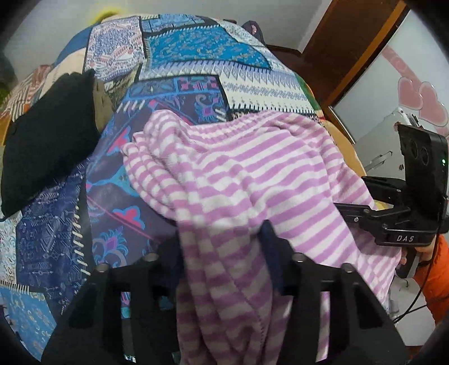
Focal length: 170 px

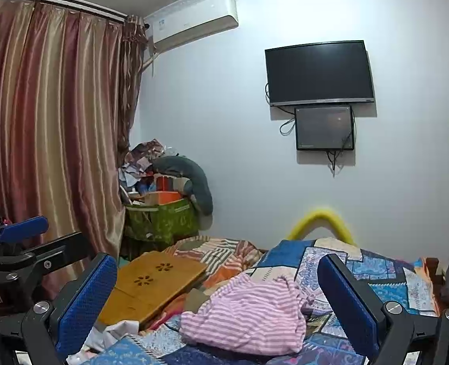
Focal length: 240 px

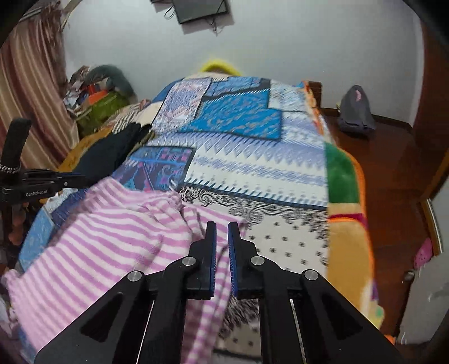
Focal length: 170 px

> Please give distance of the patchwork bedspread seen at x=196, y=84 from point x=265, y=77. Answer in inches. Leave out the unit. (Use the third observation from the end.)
6.1
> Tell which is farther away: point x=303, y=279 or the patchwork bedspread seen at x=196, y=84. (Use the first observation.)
patchwork bedspread seen at x=196, y=84
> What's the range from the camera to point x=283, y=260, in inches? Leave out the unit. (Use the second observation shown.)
33.8
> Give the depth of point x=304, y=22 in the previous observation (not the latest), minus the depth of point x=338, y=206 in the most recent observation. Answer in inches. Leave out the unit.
48.0
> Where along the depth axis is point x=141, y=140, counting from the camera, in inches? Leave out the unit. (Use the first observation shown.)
5.8
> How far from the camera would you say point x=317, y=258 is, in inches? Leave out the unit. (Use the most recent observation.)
6.8
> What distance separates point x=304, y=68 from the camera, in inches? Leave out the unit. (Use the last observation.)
40.1
